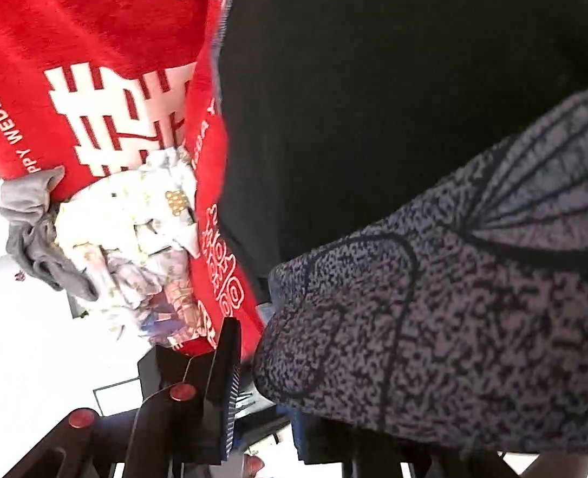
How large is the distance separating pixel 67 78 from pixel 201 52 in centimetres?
22.0

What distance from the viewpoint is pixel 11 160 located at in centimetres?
53.7

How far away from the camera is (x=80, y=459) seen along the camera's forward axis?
0.183ft

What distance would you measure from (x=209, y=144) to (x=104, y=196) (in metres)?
0.355

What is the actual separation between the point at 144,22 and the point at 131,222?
428 mm

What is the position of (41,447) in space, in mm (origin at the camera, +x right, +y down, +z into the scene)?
(-65, 56, 56)

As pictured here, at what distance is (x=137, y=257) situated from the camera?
68.5 centimetres

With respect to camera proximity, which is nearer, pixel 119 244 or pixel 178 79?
pixel 178 79

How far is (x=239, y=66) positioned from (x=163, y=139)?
446 mm

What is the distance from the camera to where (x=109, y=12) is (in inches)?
11.54

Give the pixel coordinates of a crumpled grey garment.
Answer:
[40, 231]

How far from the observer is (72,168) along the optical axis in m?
0.617

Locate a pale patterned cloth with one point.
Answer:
[137,231]

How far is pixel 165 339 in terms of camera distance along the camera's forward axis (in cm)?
88.7

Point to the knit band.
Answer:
[511,307]

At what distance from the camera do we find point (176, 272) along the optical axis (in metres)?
0.730

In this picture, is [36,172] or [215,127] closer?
[215,127]

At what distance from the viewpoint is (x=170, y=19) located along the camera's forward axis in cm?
33.9

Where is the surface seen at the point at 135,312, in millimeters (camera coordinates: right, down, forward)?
(-409, 192, 782)

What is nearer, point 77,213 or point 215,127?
point 215,127
